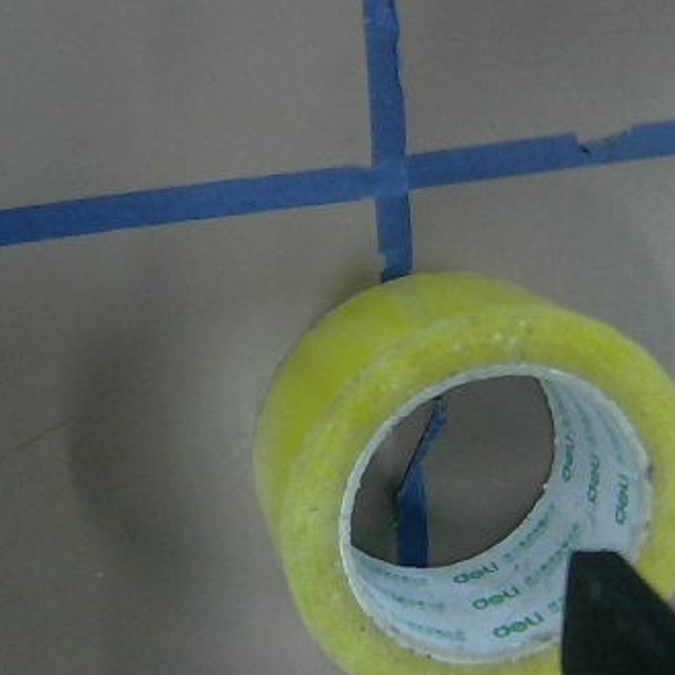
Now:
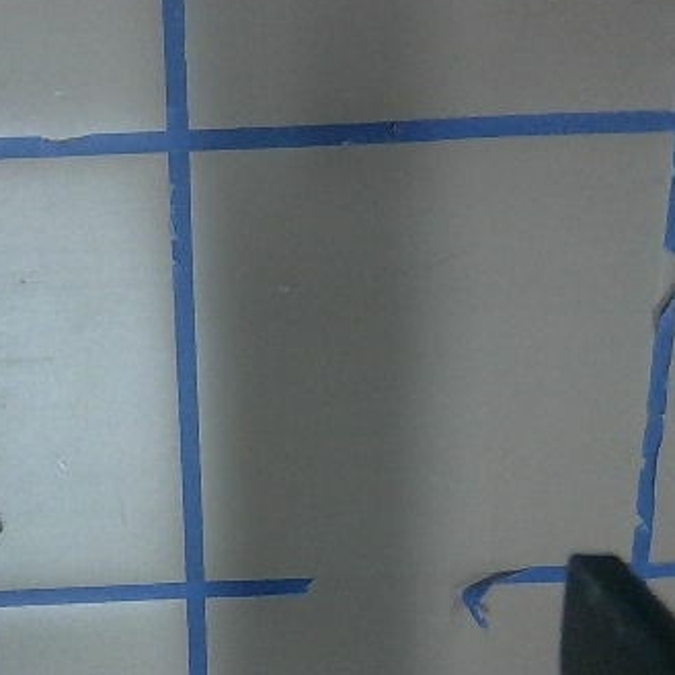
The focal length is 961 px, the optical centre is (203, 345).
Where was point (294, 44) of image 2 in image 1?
out of view
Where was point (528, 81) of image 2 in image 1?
[111, 138]
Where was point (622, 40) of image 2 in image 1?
[259, 56]
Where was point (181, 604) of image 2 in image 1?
out of view
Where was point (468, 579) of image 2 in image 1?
out of view
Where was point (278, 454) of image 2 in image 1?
out of view
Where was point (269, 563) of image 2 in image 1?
out of view
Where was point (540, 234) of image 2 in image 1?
[181, 385]
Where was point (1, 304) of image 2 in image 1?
out of view
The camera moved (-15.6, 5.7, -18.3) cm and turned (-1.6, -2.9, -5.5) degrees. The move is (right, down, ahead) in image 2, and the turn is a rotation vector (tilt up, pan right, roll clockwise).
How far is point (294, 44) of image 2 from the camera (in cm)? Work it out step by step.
In image 1: out of view, so can't triangulate
Depth by eye ≈ 43.6 cm
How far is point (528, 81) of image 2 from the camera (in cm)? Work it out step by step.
In image 1: (111, 138)
Lens distortion: small
Corrected for the turn = (111, 138) rotated by (1.6, 2.9, 5.5) degrees = (181, 105)
Shift in x = 181 − 528 = -347 px
Pixels from centre = 181 − 203 = -22 px
Depth = (focal length × move right − pixels from centre × move ahead) / shift = (961 × (-15.6) − (-22) × (-18.3)) / (-347) = (-14991.6 − 402.6) / (-347) = -15394.2 / (-347) = 44.4 cm
